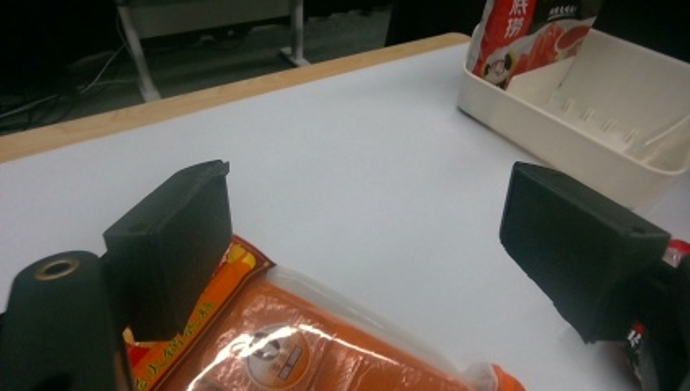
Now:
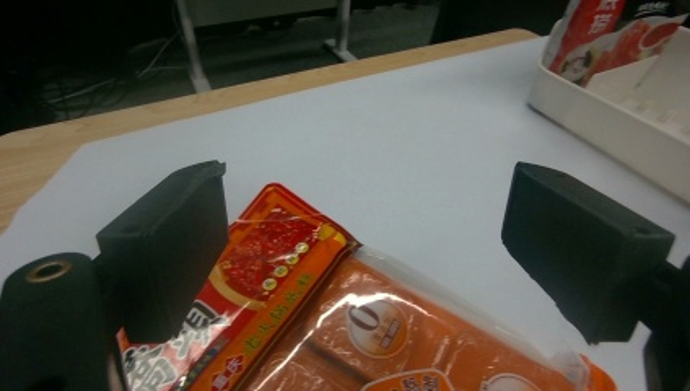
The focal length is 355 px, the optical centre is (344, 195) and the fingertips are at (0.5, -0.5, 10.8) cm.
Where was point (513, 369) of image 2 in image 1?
[419, 389]
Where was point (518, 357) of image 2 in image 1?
[426, 375]
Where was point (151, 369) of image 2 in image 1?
out of view
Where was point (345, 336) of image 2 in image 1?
[242, 369]
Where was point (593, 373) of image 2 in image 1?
[503, 384]
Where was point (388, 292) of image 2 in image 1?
[292, 316]
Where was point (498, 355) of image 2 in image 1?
[405, 376]
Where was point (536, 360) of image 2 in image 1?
[445, 377]
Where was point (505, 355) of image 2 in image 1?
[413, 375]
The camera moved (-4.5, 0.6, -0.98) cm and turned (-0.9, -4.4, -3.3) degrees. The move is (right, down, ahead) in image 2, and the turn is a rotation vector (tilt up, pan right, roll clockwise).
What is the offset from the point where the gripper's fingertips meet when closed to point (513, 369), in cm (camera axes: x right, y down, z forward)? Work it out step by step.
In image 1: (419, 389)
Lens distortion: small
With the camera's turn undone = (419, 389) rotated by (0.9, 4.4, 3.3) degrees = (436, 390)
Shift in x = 436 - 513 = -77 px
Pixels from centre = 436 - 344 = 92 px
Depth = (focal length * move right - pixels from centre * move ahead) / shift = (355 * (-4.5) - 92 * (-0.98)) / (-77) = (-1597.5 - (-90.16)) / (-77) = -1507.34 / (-77) = 19.6 cm
Right of the camera = (x - centre x) * depth / focal length = (513 - 344) * 19.6 / 355 = 9.3 cm
Down from the camera = (y - centre y) * depth / focal length = (369 - 195) * 19.6 / 355 = 9.6 cm
Offset = (right, down, depth) - fingertips = (9.3, 9.6, 19.6) - (0.5, -0.5, 10.8) = (8.8, 10.1, 8.8) cm
Would the fingertips close on that exact spot? no
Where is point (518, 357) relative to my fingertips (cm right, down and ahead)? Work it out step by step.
In image 1: (426, 375)
Lens distortion: small
With the camera's turn undone = (426, 375) rotated by (0.9, 4.4, 3.3) degrees = (444, 377)
Shift in x = 444 - 518 = -74 px
Pixels from centre = 444 - 344 = 100 px
Depth = (focal length * move right - pixels from centre * move ahead) / shift = (355 * (-4.5) - 100 * (-0.98)) / (-74) = (-1597.5 - (-98)) / (-74) = -1499.5 / (-74) = 20.3 cm
Right of the camera = (x - centre x) * depth / focal length = (518 - 344) * 20.3 / 355 = 9.9 cm
Down from the camera = (y - centre y) * depth / focal length = (357 - 195) * 20.3 / 355 = 9.3 cm
Offset = (right, down, depth) - fingertips = (9.9, 9.3, 20.3) - (0.5, -0.5, 10.8) = (9.4, 9.8, 9.5) cm
Would the fingertips close on that exact spot? no
